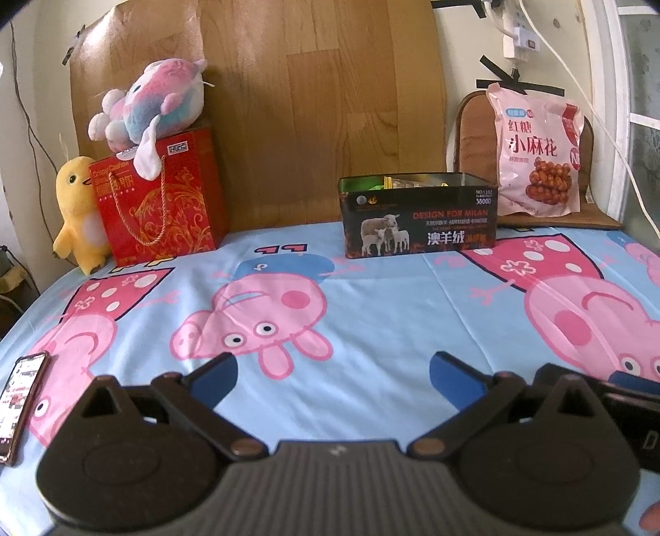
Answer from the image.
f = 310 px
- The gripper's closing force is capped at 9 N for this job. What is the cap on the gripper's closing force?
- The closing force is capped at 9 N.
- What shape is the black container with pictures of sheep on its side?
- It is a rectangular box.
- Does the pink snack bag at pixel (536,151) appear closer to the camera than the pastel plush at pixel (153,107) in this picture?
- Nope.
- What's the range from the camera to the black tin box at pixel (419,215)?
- 34.8 centimetres.
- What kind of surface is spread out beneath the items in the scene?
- A light blue cartoon-print cloth
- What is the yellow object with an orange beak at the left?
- A toy duck or chick
